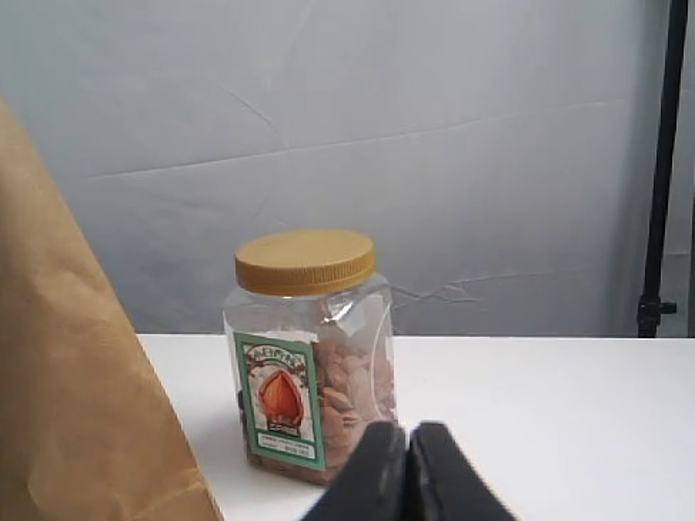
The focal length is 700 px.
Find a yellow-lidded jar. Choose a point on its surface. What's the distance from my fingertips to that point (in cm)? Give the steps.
Where the fingertips would meet: pixel (405, 510), depth ≈ 12.0 cm
Yellow-lidded jar: pixel (307, 320), depth ≈ 47.0 cm
Ahead = object depth - fingertip depth = 47.0 - 12.0 = 35.0 cm
Right of the fingertips ≈ -6.1 cm
Down from the fingertips ≈ -2.9 cm
Straight-line distance = sqrt(ahead^2 + right^2 + down^2) = sqrt(35.0^2 + (-6.1)^2 + (-2.9)^2) = 35.6 cm
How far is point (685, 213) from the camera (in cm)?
101.0
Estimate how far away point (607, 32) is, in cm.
92.0
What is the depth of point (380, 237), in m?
1.033
